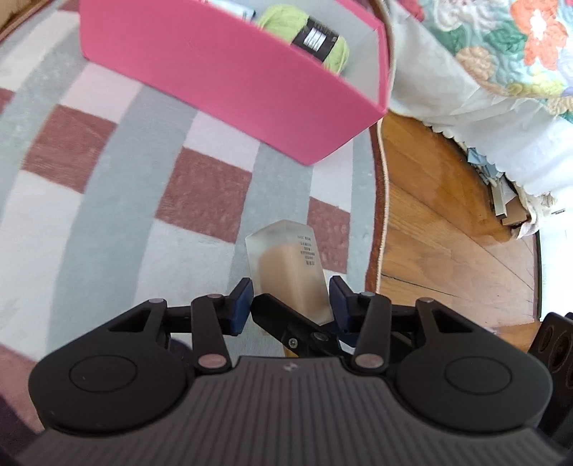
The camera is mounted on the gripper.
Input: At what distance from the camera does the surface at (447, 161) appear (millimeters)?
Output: From the viewpoint of this photo, the surface at (447, 161) is 503 mm away.
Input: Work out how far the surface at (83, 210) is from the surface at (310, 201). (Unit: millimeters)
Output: A string stretched from the surface at (83, 210) to the surface at (310, 201) would measure 206 mm.
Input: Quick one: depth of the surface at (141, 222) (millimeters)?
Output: The distance from the camera to the surface at (141, 222) is 179 mm.
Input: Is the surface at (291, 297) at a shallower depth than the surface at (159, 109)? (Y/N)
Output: Y
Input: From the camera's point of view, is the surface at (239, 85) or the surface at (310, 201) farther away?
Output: Comparing the surface at (310, 201) with the surface at (239, 85), the object at greater depth is the surface at (310, 201).
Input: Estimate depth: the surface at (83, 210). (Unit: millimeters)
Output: The surface at (83, 210) has a depth from the camera of 155 mm.
